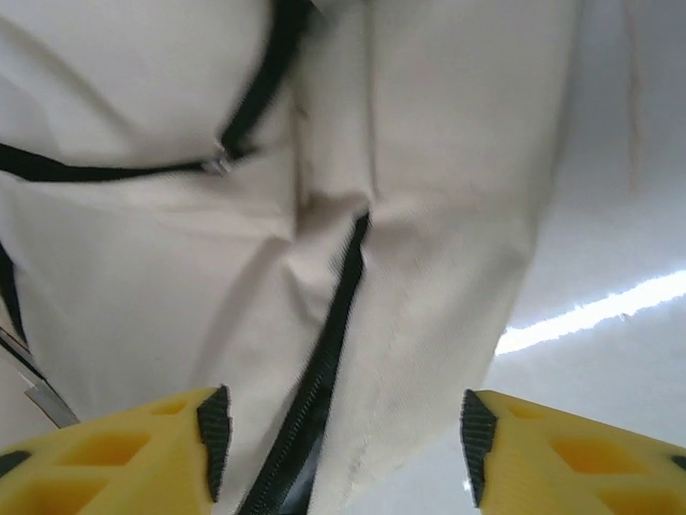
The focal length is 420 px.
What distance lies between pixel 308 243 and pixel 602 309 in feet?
0.309

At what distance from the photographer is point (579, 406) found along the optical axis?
141 millimetres

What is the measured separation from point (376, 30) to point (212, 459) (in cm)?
10.7

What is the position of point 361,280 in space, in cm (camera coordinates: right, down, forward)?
(0.7, 0.8, 14.1)

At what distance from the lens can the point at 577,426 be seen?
0.072 meters

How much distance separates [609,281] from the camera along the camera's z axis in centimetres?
11.7

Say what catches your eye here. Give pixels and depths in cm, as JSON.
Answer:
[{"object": "black strap", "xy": [269, 75], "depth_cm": 11.7}, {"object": "black zip", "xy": [333, 323], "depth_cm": 15.3}]

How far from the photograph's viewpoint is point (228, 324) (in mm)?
194

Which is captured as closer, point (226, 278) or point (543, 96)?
point (543, 96)

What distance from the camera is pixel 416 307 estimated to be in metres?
0.139

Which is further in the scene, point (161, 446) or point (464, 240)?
point (464, 240)

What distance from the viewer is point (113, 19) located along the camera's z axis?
12.4cm

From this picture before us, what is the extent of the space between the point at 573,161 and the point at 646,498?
0.079 m

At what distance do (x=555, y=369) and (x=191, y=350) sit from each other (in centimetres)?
17.0

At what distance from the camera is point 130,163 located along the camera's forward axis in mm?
148

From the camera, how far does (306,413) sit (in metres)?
0.164

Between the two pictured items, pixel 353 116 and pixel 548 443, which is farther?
pixel 353 116

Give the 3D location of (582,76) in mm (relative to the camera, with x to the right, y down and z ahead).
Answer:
(57, -43, 99)
